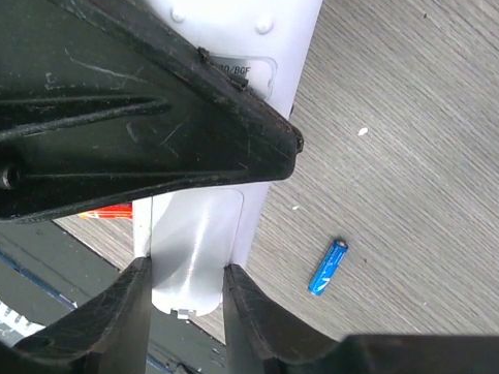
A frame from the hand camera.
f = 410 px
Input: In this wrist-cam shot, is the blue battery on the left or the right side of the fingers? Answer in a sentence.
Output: It's right for the blue battery.
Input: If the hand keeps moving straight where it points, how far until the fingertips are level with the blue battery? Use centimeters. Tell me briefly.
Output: Around 7 cm to go.
